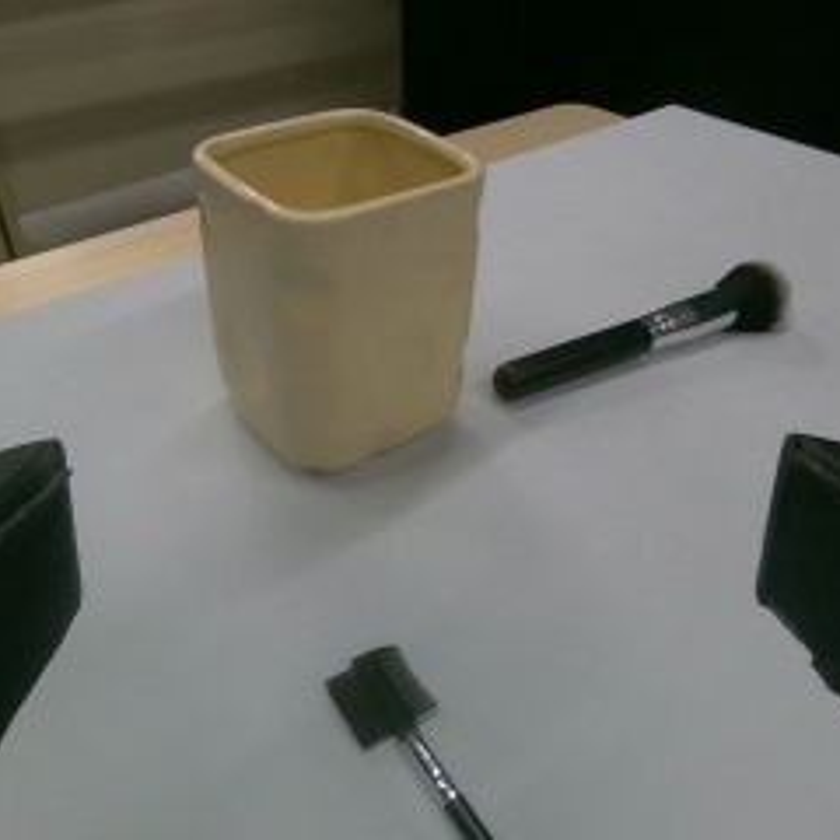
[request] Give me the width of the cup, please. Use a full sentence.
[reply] In reality, the cup is 3.8 inches wide.
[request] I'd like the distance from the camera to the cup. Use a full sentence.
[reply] The camera is separated from the cup by 9.2 inches.
